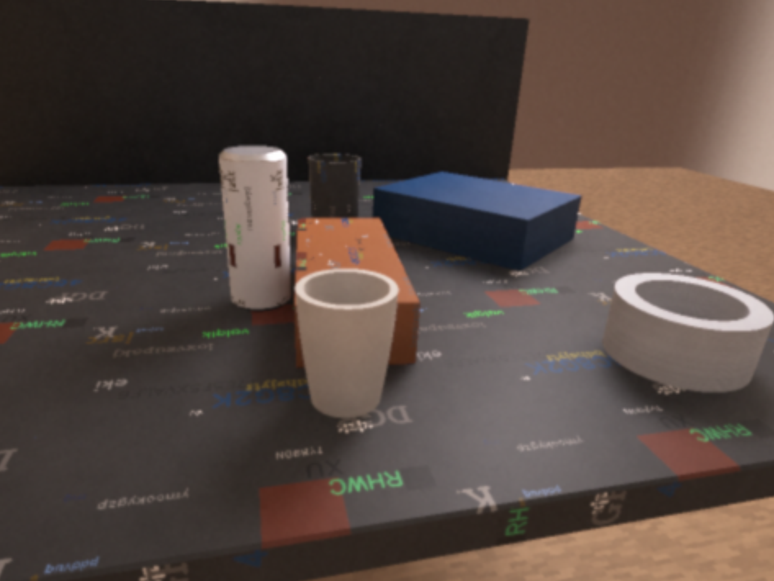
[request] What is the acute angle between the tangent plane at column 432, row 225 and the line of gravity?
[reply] 0 deg
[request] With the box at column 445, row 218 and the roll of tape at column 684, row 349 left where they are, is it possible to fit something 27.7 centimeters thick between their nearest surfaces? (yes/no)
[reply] no
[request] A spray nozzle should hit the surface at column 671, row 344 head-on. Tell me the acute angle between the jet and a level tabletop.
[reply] 0 deg
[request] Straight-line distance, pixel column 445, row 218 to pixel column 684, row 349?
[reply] 30.9 centimeters
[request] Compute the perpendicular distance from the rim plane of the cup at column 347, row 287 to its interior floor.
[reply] 7.5 centimeters
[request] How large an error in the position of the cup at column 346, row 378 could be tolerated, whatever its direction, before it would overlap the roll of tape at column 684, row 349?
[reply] 18.2 centimeters
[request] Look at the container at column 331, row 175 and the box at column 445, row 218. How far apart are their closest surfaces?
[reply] 1.7 centimeters
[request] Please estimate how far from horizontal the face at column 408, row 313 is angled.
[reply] 90 deg
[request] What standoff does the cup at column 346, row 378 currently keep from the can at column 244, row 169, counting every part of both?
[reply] 11.3 centimeters
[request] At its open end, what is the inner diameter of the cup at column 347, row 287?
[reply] 5.2 centimeters
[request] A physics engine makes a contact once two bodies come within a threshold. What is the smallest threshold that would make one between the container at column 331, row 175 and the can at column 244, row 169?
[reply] 17.3 centimeters
